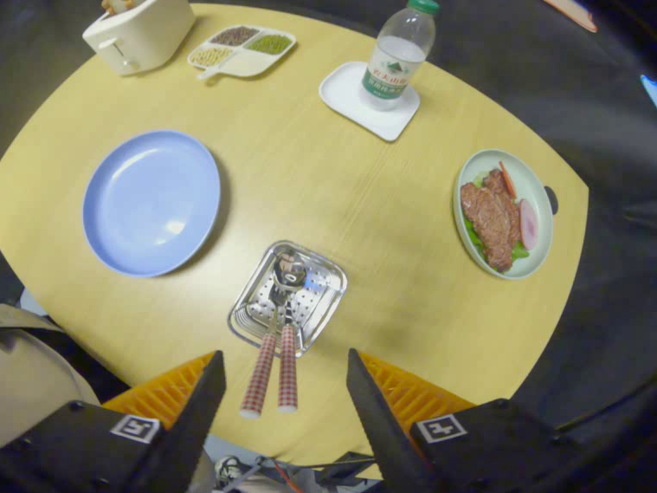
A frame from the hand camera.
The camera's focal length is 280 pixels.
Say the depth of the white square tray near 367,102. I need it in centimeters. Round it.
Around 36cm
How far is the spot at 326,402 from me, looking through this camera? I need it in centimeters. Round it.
Around 32cm
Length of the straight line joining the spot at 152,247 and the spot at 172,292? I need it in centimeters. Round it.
Around 7cm
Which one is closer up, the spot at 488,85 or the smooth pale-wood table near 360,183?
The smooth pale-wood table near 360,183
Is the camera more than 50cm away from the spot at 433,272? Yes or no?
No
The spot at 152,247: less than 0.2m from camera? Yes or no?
No
